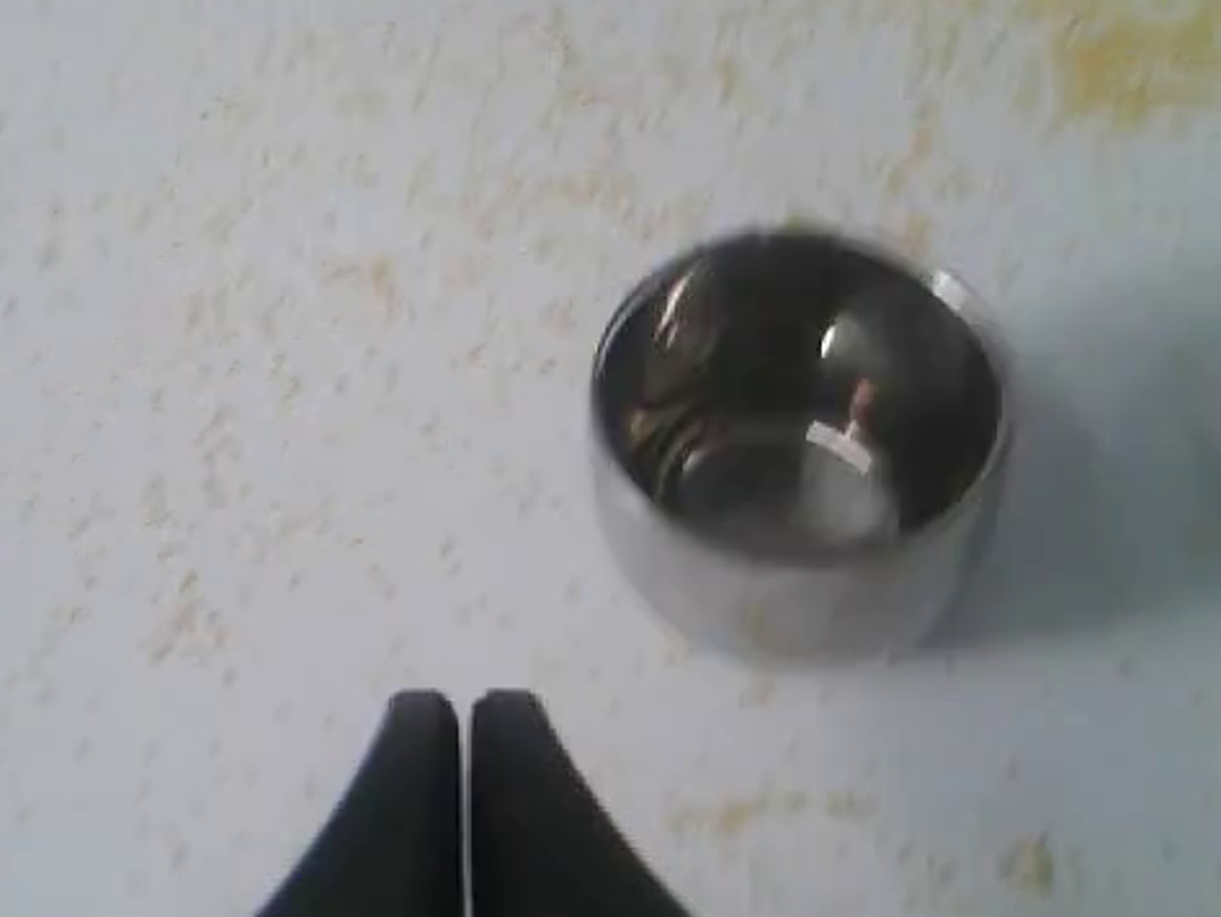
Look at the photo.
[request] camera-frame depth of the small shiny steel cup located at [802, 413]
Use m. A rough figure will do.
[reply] approximately 0.26 m
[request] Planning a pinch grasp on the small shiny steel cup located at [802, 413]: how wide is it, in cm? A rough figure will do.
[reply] approximately 6 cm
